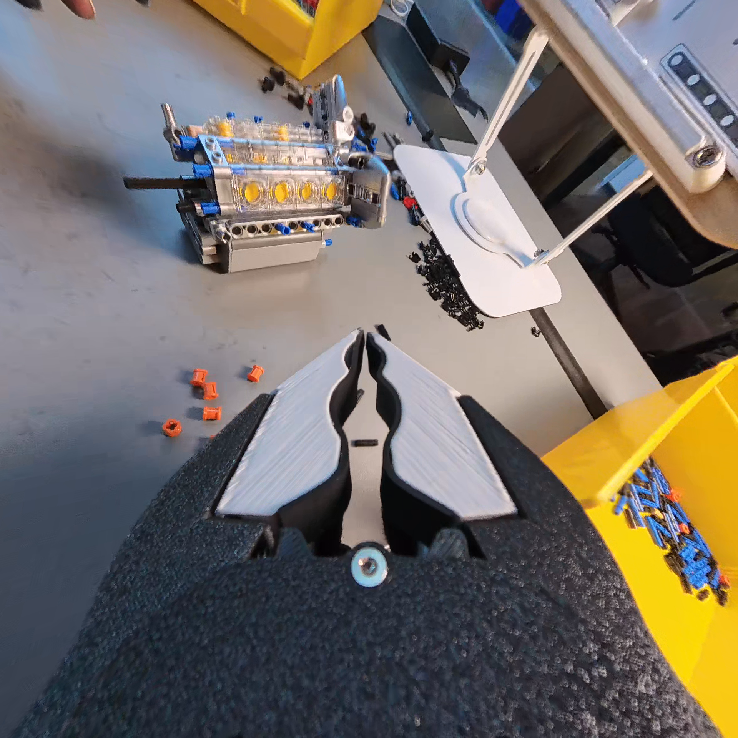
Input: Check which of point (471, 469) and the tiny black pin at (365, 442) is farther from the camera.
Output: tiny black pin at (365, 442)
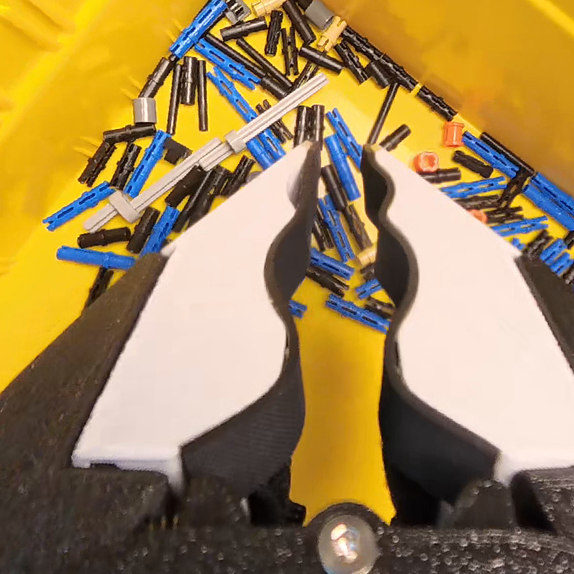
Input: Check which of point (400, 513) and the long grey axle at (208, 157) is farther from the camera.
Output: point (400, 513)
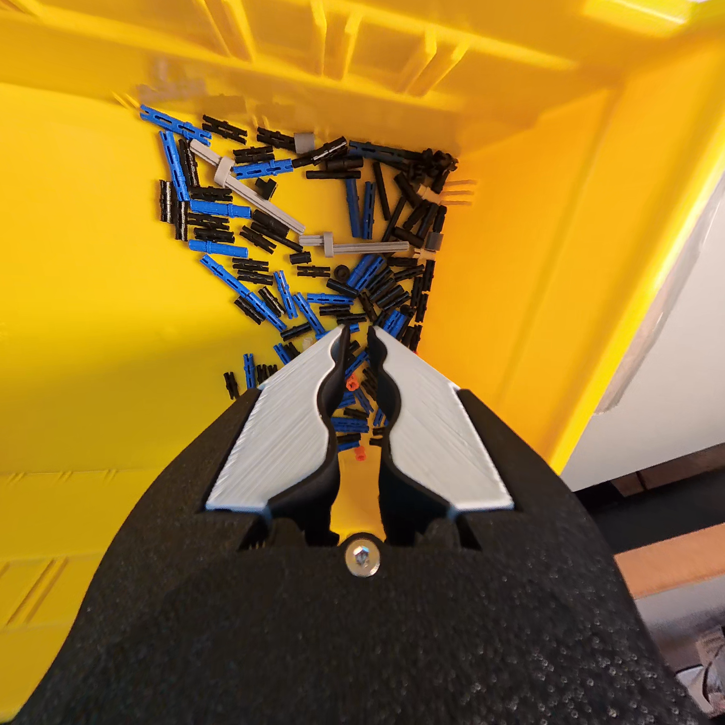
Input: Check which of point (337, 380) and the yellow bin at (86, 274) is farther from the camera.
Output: yellow bin at (86, 274)
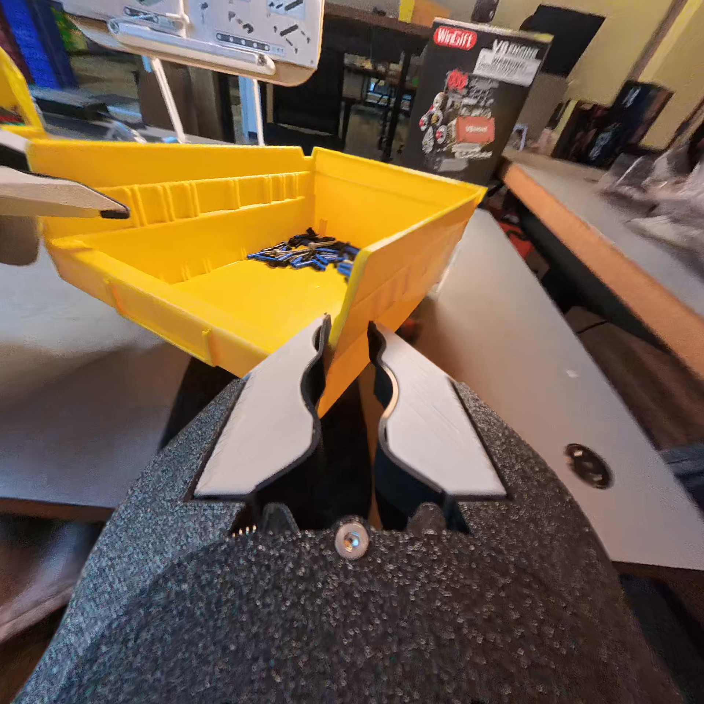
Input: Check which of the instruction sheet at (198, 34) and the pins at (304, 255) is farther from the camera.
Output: instruction sheet
